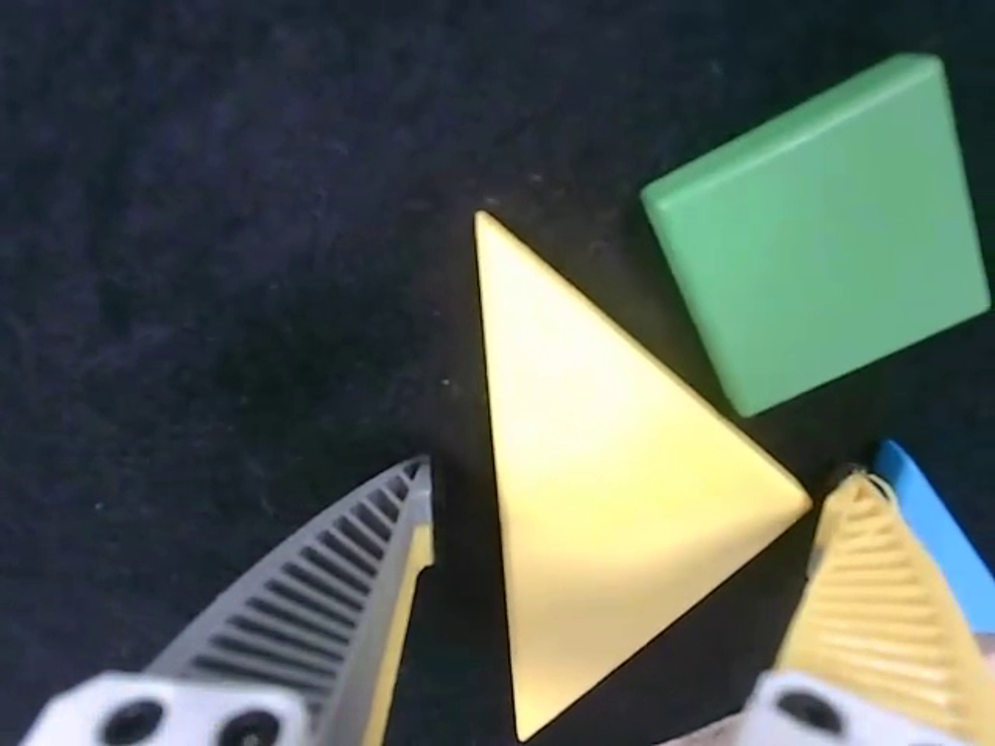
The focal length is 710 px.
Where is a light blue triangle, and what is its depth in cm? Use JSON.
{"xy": [927, 516], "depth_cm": 11.2}
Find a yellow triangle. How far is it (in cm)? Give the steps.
Location: (638, 498)
Endpoints: (497, 476), (767, 454)
Size in the image = sqrt((767 - 497)**2 + (476 - 454)**2) = 271 px
Physical size ~ 4.1 cm
Distance from the camera = focal length * physical size / size in the image = 710 * 4.1 / 271 = 10.7 cm
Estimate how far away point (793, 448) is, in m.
0.109
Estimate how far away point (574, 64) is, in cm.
8.4
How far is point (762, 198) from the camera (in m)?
0.085
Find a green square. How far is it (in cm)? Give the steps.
Location: (820, 240)
Endpoints: (783, 115), (890, 354)
Size in the image = sqrt((890 - 783)**2 + (354 - 115)**2) = 262 px
Physical size ~ 3.4 cm
Distance from the camera = focal length * physical size / size in the image = 710 * 3.4 / 262 = 9.2 cm
